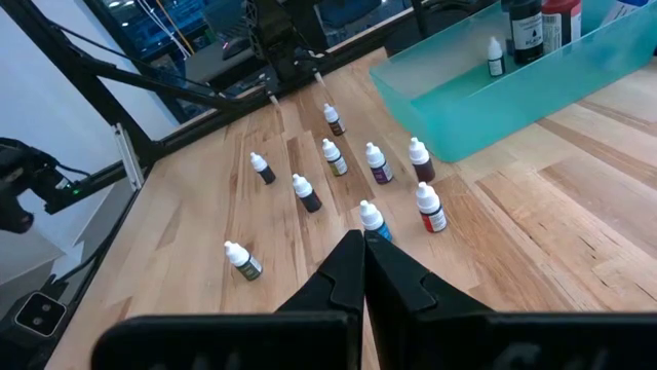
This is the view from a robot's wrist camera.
the spot at (17, 102) compared to the spot at (232, 298), nearer:
The spot at (232, 298).
the spot at (463, 246) compared to the spot at (94, 64), nearer:
The spot at (463, 246).
the spot at (273, 337) compared to the spot at (555, 94), nearer:
The spot at (273, 337).
3D dist the spot at (17, 102) to the spot at (273, 337):
112 inches.
distance camera to the spot at (356, 257):
3 inches.
3D dist the spot at (232, 298) to the spot at (94, 64):
23 inches.
